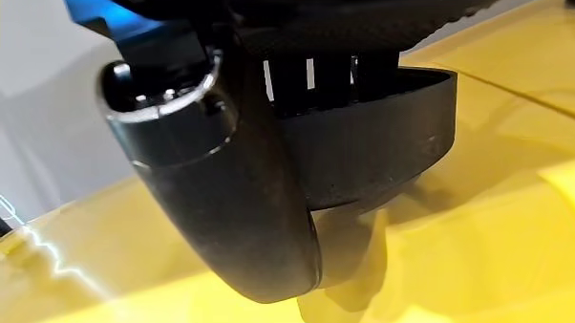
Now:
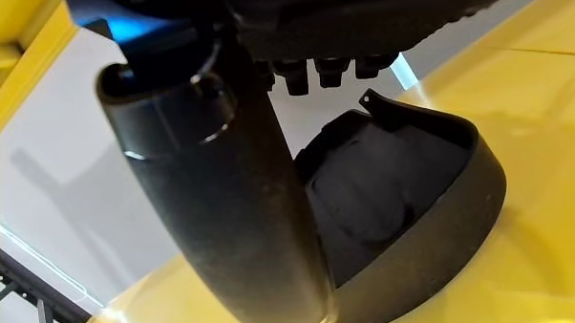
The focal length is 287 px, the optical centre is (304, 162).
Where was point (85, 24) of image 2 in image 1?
on the gripper
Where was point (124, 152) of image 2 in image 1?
on the gripper
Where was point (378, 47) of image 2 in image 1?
on the gripper
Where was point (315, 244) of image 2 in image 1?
on the gripper
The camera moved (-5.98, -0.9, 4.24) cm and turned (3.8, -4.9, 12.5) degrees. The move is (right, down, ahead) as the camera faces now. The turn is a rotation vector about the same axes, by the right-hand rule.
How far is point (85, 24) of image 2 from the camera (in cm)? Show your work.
In image 1: it moves with the camera, so can't triangulate
Estimated depth ≈ 5.5 cm
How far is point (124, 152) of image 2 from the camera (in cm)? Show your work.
In image 1: it moves with the camera, so can't triangulate
Estimated depth ≈ 5.8 cm
